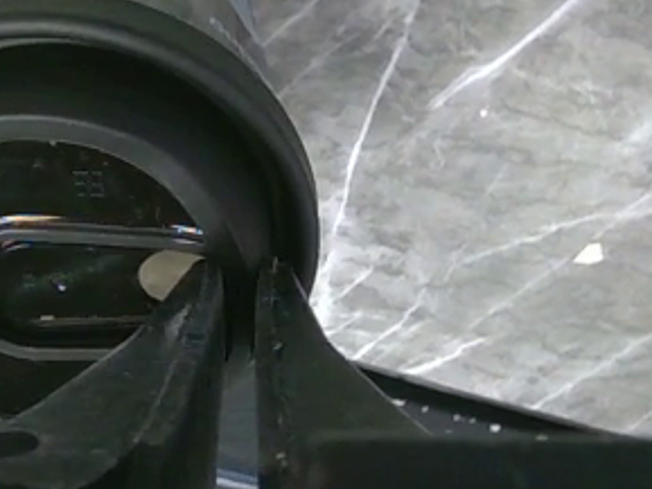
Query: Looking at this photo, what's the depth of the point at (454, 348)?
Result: 32.6cm
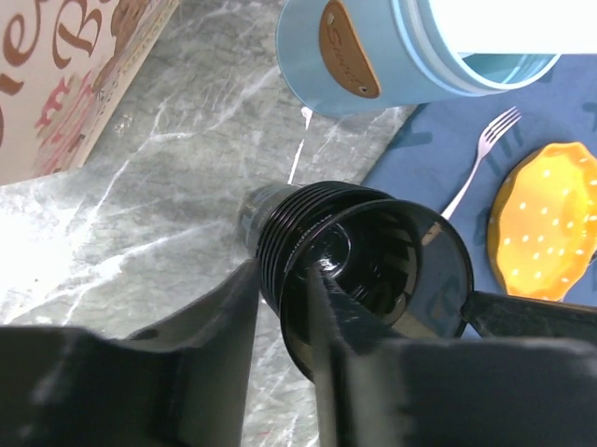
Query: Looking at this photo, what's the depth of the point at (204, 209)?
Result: 27.7cm
